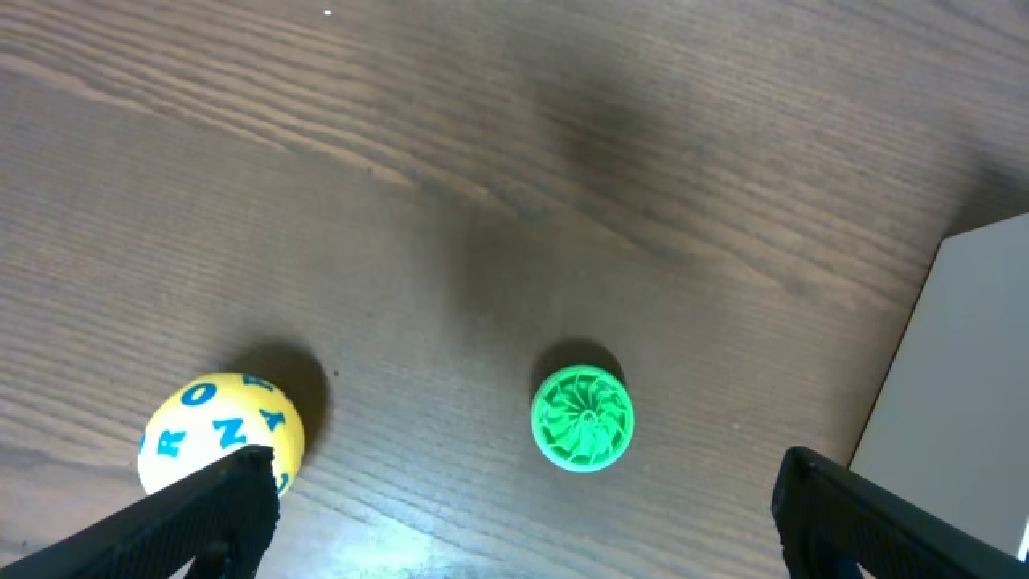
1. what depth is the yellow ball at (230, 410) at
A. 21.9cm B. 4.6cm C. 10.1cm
A
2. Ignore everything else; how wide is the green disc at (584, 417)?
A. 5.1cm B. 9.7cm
A
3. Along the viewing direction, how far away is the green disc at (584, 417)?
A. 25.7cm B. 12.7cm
A
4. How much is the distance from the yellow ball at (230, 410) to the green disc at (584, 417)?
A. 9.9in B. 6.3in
B
